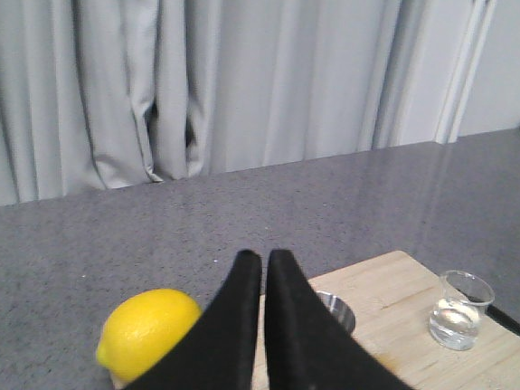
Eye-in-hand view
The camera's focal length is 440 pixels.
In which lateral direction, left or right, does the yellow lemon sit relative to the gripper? Left.
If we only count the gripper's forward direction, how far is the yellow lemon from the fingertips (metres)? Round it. 0.18 m.
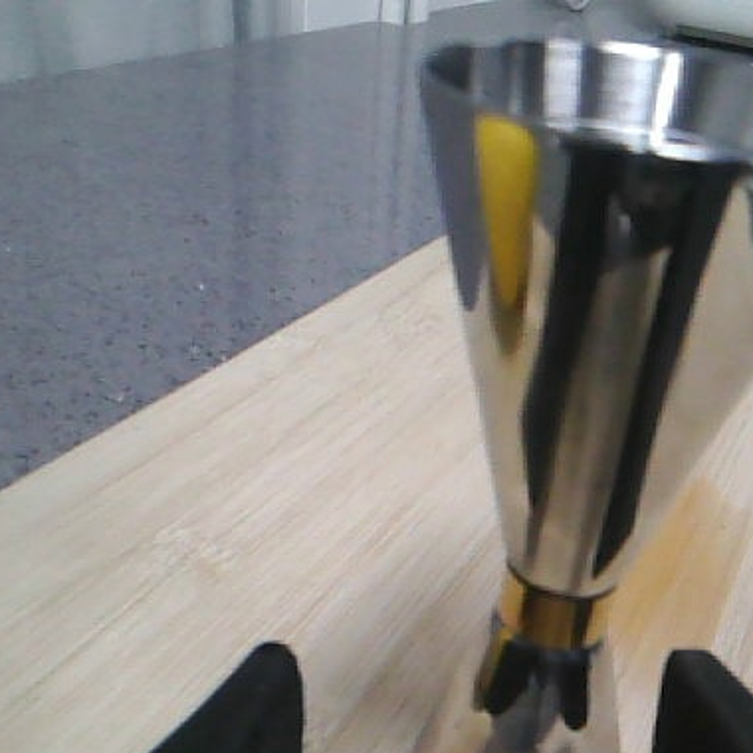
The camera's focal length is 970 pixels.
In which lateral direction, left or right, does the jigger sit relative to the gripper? Right.
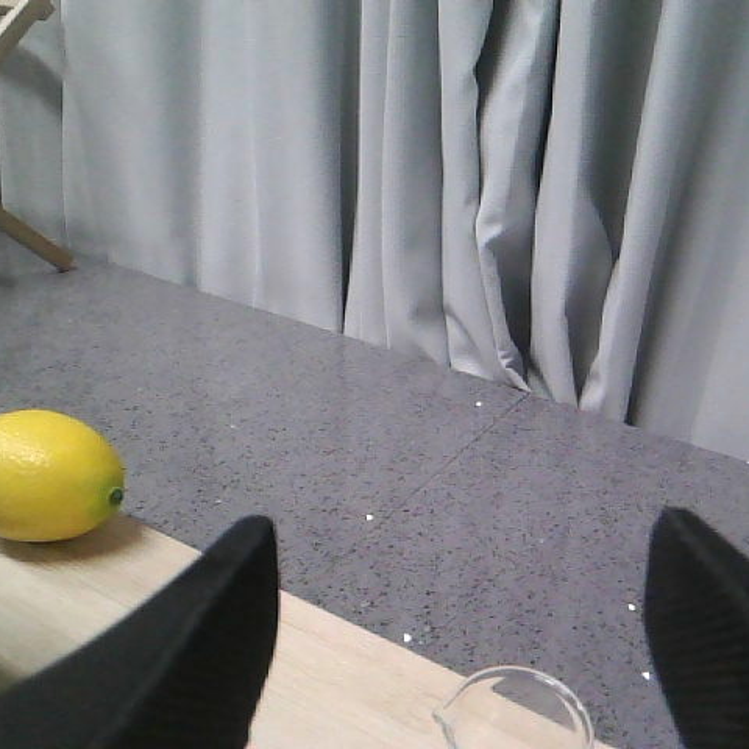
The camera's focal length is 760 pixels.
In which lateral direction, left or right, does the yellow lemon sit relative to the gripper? Left.
